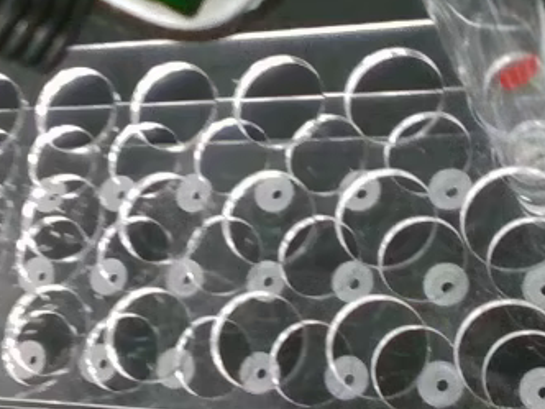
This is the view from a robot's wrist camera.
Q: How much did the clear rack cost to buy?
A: The photo can't show what the rack cost.
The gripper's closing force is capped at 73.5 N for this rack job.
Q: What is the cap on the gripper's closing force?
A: 73.5 N
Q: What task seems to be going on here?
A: Handling tubes at a clear rack
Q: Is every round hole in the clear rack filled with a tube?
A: No, the rack has many empty holes.
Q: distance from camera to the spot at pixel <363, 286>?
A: Around 26.3 cm
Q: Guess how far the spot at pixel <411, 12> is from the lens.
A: Around 28.0 cm
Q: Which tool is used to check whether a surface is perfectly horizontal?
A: A spirit level
